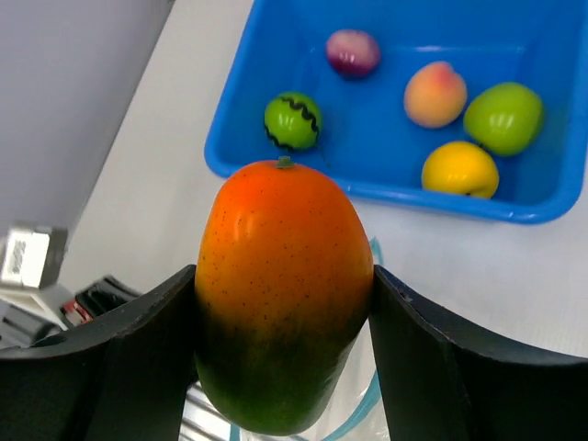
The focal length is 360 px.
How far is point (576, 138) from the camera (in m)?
0.313
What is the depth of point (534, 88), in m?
0.423
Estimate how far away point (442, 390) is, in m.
0.073
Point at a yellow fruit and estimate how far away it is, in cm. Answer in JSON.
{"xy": [457, 169], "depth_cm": 38.3}
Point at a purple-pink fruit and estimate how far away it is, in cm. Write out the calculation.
Location: (354, 55)
Edges: (327, 53), (380, 53)
Apparent size = 380 − 327 = 53 px
Actual size ≈ 7.4 cm
Depth = focal length × actual size ÷ apparent size = 360 × 7.4 ÷ 53 = 50.3 cm
